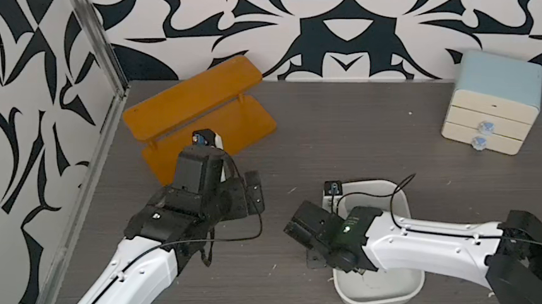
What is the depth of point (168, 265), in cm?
54.0
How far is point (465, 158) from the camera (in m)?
1.097
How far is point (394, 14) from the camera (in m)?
1.111
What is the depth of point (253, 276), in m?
0.906
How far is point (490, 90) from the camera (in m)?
0.998
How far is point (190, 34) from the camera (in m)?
1.157
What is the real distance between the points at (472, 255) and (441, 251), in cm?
5.2
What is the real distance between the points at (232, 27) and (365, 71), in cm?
35.3
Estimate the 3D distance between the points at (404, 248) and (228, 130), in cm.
64.4
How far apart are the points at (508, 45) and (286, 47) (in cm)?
55.0
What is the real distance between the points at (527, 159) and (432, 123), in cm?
22.3
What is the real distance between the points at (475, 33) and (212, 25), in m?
0.631
